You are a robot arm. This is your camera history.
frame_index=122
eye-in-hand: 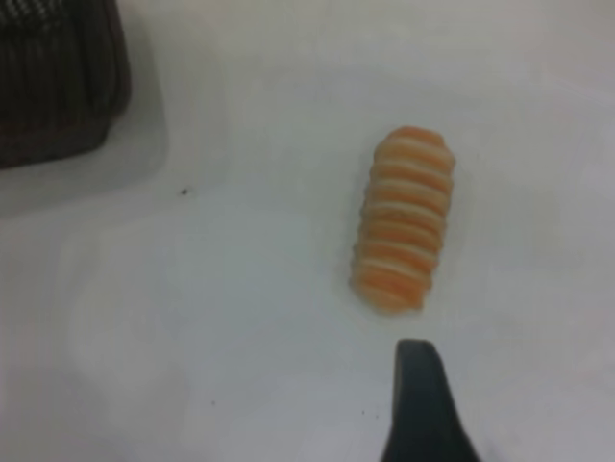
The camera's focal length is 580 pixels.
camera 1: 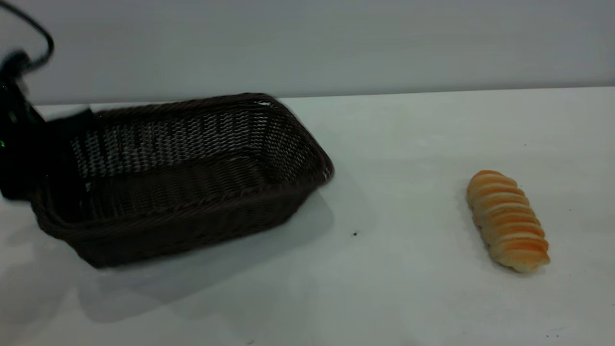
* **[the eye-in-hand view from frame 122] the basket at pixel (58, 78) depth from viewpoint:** 48 cm
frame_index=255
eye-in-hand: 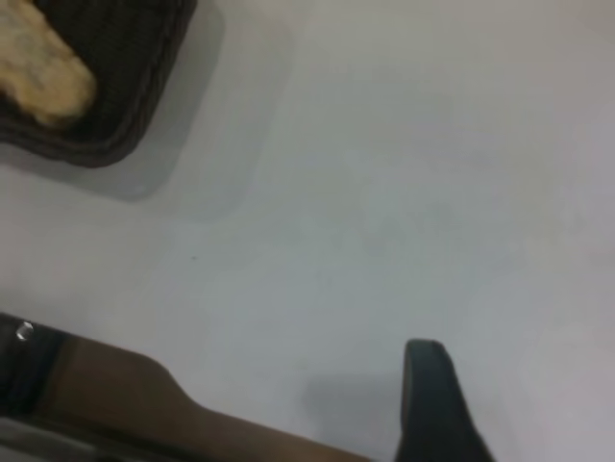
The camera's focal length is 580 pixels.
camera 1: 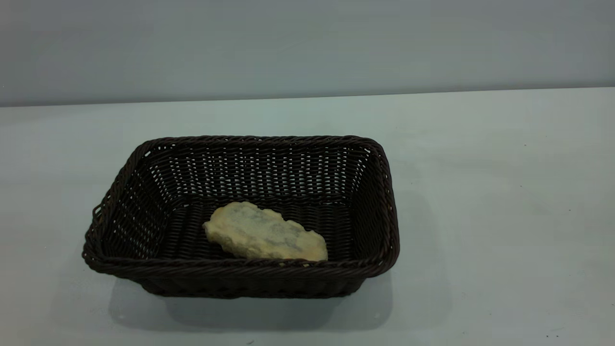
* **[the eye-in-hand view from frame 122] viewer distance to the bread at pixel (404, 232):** 41 cm
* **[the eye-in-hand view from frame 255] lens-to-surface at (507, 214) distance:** 50 cm
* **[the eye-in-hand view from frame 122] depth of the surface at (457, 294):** 44 cm
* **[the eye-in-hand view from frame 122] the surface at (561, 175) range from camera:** 47 cm
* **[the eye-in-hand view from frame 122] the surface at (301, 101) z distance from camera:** 52 cm
